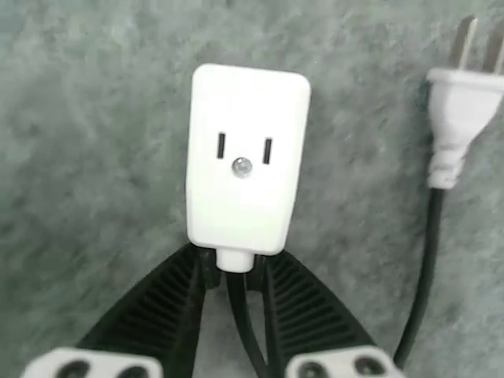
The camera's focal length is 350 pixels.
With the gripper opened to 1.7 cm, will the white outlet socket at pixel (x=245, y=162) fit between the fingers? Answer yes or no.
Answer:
no
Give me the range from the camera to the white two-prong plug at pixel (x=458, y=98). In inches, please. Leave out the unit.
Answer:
4.3
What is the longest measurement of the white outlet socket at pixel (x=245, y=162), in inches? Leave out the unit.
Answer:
2.4
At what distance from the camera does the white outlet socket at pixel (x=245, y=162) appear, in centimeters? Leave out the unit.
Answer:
9.6
